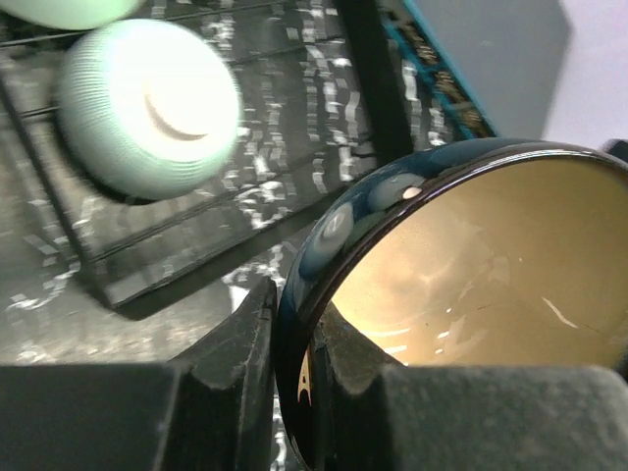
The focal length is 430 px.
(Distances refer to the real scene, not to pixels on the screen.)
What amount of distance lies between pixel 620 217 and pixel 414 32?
0.39 metres

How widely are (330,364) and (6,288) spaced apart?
0.25 m

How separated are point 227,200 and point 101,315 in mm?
124

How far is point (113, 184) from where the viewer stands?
252mm

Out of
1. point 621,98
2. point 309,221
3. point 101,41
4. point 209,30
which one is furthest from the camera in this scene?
point 621,98

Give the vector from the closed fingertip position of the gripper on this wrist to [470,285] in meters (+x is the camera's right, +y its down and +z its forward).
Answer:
(0.066, -0.001, 0.009)

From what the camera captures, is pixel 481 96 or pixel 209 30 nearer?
pixel 209 30

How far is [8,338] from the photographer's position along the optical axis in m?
0.24

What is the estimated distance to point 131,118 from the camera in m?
0.22

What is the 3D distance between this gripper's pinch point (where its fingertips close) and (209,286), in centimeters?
19.4

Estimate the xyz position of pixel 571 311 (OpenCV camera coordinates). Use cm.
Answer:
(8.9, 2.6, 14.8)

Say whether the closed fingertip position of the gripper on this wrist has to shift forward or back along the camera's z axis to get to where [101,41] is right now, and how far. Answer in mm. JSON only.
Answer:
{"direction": "forward", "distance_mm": 76}

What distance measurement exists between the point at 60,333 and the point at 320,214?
232 mm

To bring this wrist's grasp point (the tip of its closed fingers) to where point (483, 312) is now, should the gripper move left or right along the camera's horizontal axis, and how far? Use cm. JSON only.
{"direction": "right", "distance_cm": 7.1}

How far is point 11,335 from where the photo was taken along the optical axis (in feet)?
0.80

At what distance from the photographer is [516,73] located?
56.3cm

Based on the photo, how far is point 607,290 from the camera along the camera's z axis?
0.14 metres

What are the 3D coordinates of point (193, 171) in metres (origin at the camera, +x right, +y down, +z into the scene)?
(-0.073, -0.039, 0.254)

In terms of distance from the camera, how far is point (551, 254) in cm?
14.4

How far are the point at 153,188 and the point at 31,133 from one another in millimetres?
81

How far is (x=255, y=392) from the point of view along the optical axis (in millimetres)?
75

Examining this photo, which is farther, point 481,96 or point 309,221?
point 481,96

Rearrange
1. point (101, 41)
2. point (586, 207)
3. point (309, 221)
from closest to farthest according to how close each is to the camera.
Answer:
1. point (586, 207)
2. point (101, 41)
3. point (309, 221)

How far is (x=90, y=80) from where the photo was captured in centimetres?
22.0

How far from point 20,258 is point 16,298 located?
0.02 metres

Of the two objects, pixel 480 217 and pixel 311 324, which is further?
pixel 480 217

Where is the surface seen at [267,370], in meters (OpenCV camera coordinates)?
(-0.011, 0.031, 0.098)
